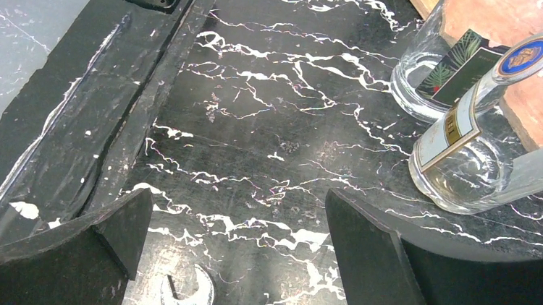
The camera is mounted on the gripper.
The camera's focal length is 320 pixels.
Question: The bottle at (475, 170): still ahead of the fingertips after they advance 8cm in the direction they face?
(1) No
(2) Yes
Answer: (1) No

